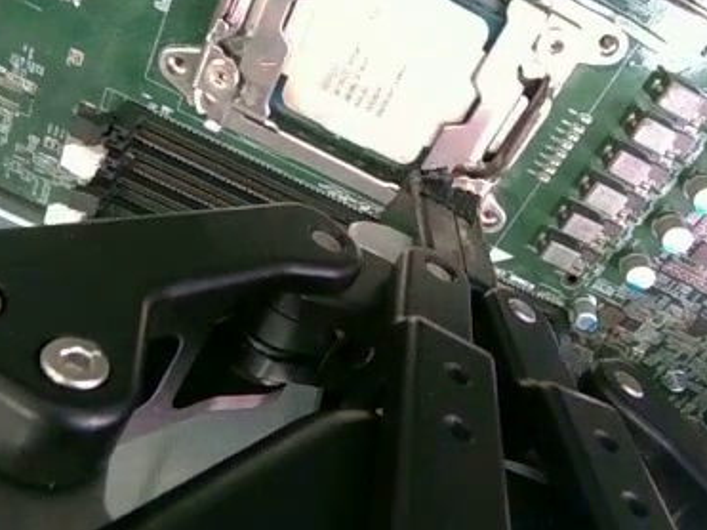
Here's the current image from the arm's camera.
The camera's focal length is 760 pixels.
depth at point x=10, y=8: 19.6 centimetres.
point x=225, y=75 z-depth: 19.3 centimetres.
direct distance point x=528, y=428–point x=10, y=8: 17.2 centimetres.
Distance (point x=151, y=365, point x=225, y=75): 11.3 centimetres.
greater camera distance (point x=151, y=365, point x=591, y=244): Point x=591, y=244.
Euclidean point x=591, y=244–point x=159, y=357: 14.8 centimetres.
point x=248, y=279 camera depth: 10.2 centimetres.
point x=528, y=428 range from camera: 10.2 centimetres.
